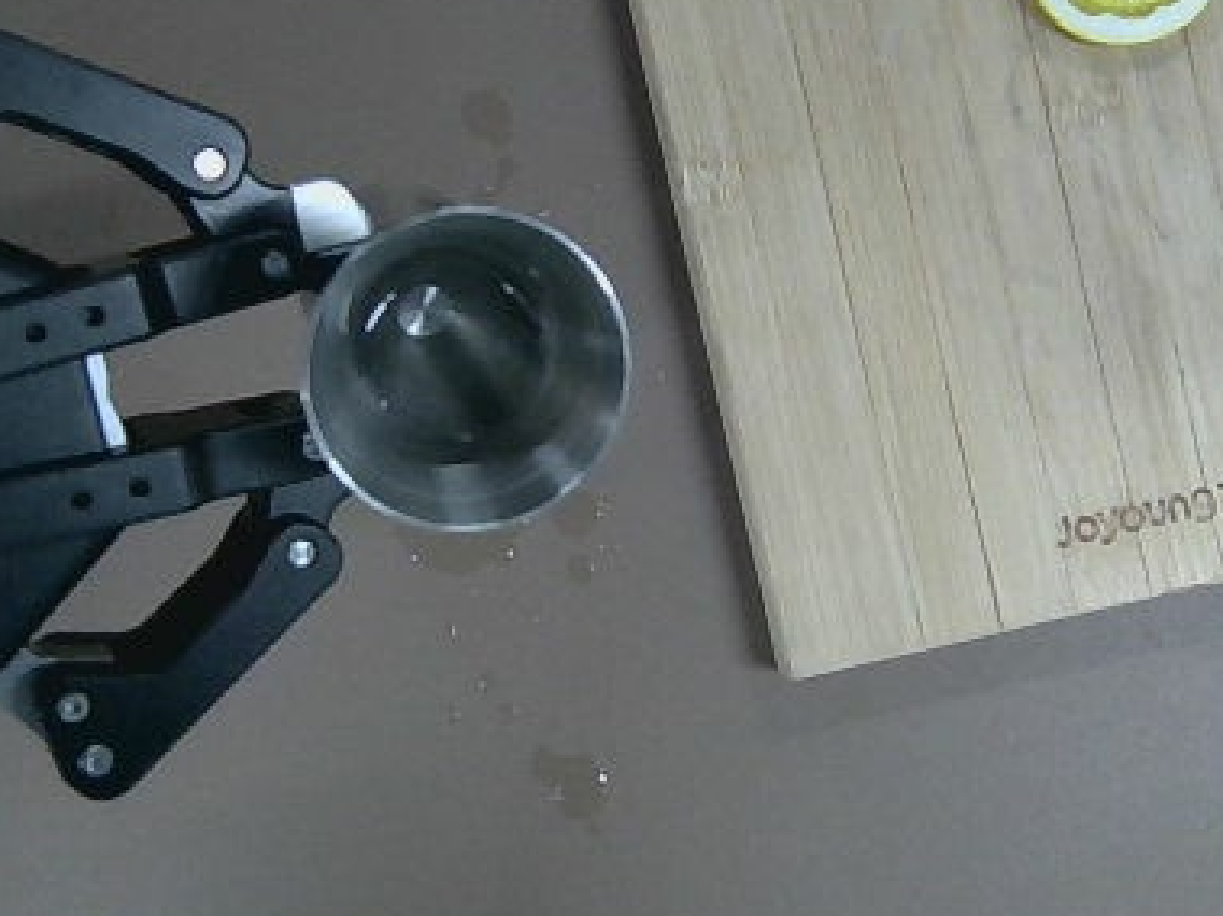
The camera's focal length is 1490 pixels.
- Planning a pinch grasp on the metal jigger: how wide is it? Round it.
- about 2 inches
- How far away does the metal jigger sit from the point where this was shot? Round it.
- about 9 inches
